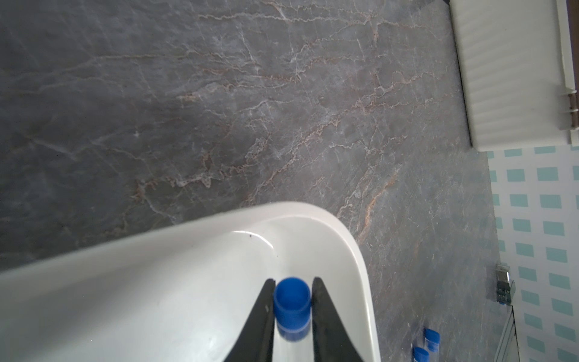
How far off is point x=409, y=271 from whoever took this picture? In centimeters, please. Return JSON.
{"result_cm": 25}
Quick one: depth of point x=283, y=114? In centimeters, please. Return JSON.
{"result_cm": 16}
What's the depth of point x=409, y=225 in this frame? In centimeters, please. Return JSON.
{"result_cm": 26}
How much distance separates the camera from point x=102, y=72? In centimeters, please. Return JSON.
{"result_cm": 10}
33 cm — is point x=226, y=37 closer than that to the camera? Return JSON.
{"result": true}
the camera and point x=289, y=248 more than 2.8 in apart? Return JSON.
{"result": true}
